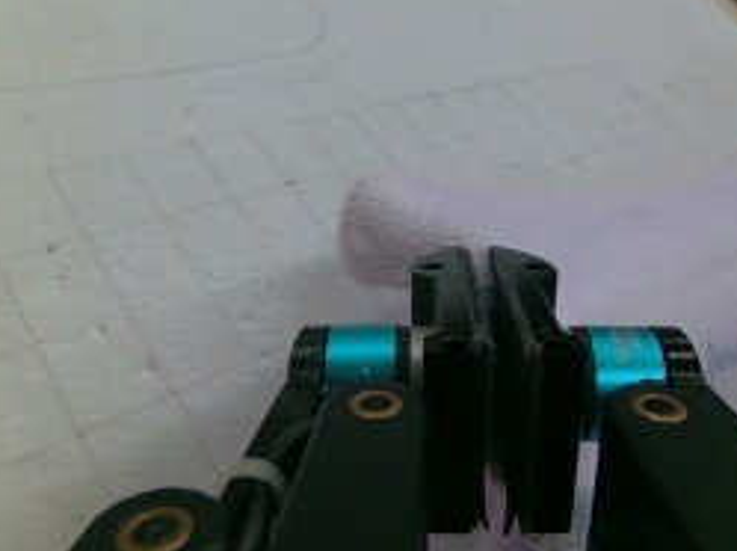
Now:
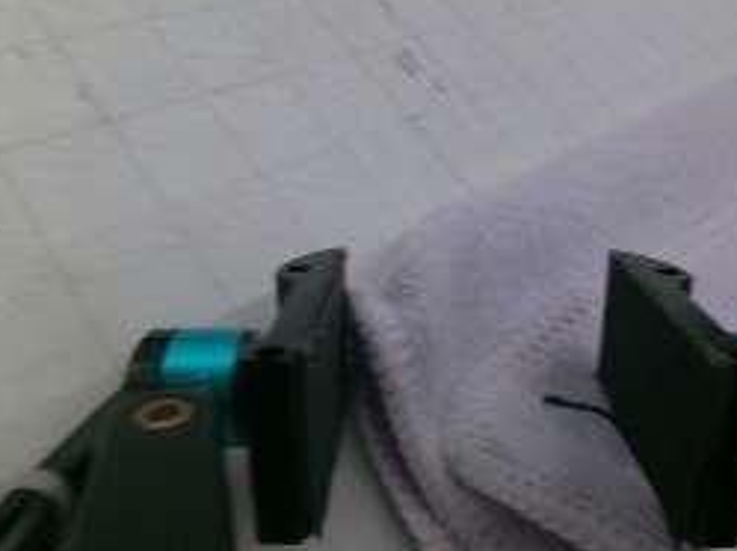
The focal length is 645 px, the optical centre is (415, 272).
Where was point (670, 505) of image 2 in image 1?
on the gripper
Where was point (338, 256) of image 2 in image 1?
on the gripper
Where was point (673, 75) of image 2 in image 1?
hidden
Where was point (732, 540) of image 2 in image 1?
on the gripper
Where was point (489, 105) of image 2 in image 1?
hidden
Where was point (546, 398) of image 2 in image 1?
out of view
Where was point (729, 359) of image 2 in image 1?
on the gripper
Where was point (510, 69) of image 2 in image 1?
hidden
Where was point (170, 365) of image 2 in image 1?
on the gripper
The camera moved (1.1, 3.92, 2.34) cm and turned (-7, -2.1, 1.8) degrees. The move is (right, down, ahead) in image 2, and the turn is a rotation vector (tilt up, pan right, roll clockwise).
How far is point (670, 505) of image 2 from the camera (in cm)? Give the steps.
Same point in image 1: it moves with the camera, so can't triangulate
Estimated depth ≈ 7.9 cm
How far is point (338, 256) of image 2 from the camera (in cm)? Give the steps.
Same point in image 1: it moves with the camera, so can't triangulate
Estimated depth ≈ 9.4 cm
